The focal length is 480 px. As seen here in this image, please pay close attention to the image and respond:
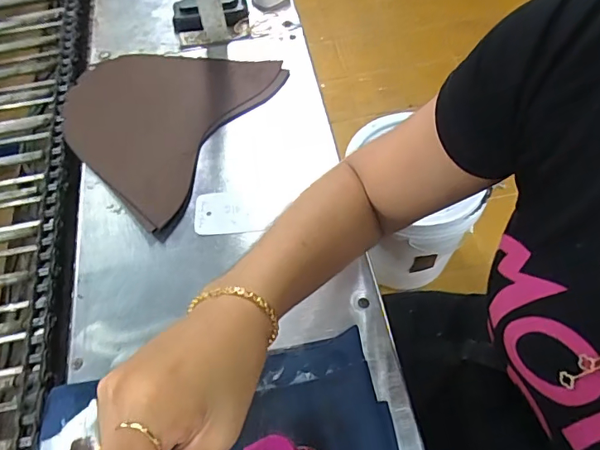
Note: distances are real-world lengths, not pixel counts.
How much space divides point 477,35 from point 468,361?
1630 millimetres

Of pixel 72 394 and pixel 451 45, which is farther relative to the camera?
pixel 451 45

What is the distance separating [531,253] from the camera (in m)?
0.275

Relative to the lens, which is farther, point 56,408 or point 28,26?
point 28,26

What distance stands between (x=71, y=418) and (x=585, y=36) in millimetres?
458

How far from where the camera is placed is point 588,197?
0.233 meters

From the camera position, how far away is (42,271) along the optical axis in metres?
0.512

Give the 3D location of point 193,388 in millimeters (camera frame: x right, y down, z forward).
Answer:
(-47, 71, 207)

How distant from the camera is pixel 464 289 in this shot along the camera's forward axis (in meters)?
1.277

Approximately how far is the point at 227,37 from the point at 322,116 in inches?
6.78

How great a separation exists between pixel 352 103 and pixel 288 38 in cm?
97.1

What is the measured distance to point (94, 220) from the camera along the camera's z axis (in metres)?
0.525

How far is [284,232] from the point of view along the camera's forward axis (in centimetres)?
33.4

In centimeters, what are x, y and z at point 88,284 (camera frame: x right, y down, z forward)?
(-21.4, 6.0, 48.3)

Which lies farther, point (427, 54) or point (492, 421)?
point (427, 54)

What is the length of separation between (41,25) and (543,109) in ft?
2.389

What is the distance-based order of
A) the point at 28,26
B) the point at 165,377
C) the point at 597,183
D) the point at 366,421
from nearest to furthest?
the point at 165,377, the point at 597,183, the point at 366,421, the point at 28,26

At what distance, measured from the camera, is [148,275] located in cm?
48.6

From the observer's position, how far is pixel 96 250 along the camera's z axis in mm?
503

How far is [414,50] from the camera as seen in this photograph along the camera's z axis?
1.727 meters

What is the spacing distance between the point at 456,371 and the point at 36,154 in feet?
1.821

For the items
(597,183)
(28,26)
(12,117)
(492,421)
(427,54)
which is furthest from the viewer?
(427,54)

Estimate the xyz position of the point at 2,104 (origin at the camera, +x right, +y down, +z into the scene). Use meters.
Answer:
(-0.402, -0.163, 0.643)
